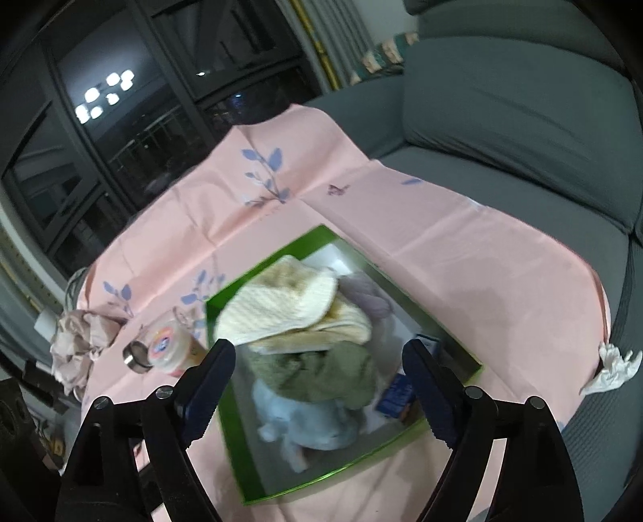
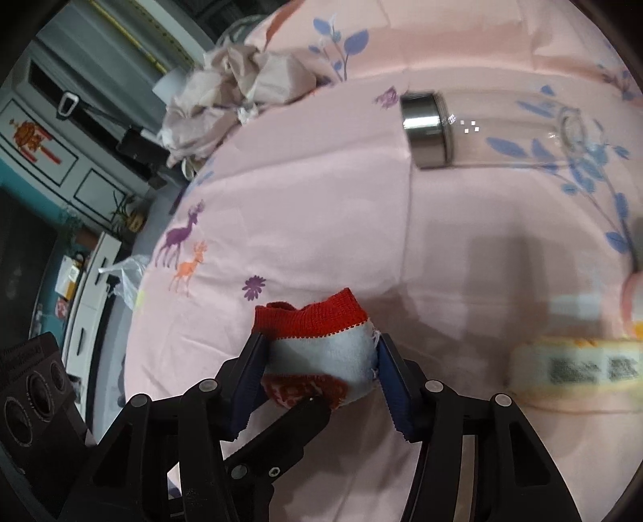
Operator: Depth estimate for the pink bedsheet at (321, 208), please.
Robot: 217 mm
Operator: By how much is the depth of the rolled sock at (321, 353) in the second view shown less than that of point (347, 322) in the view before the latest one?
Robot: 87 mm
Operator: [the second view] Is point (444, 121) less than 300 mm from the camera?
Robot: Yes
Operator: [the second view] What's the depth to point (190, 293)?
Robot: 257 mm
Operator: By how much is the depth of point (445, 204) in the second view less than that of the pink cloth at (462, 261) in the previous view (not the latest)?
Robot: 127 mm
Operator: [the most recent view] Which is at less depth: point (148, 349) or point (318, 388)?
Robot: Point (318, 388)
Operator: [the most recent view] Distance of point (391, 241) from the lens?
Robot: 173 mm
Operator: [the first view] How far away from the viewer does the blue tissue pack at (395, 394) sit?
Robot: 160 mm
